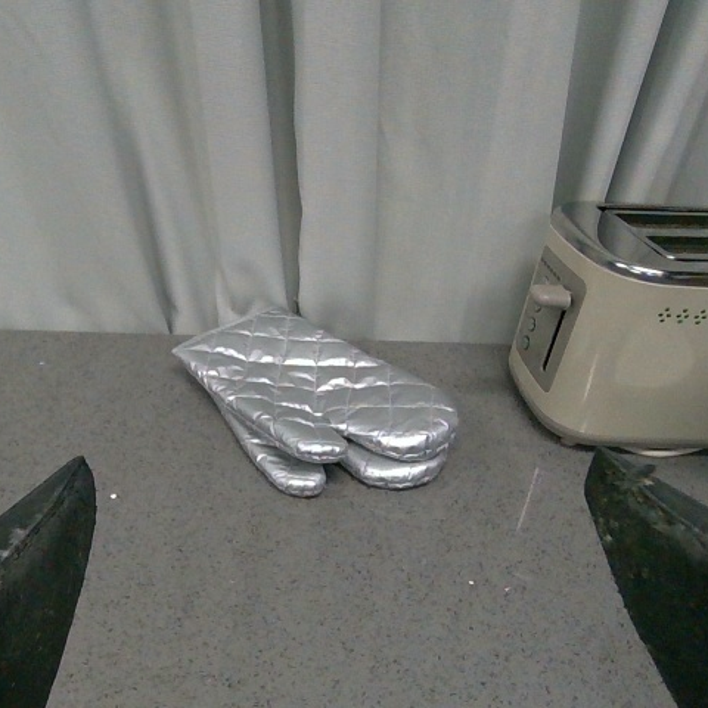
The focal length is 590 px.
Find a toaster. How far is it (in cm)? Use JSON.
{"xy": [630, 353], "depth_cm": 47.2}
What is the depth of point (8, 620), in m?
0.071
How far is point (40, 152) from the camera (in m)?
0.583
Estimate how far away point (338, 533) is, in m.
0.448
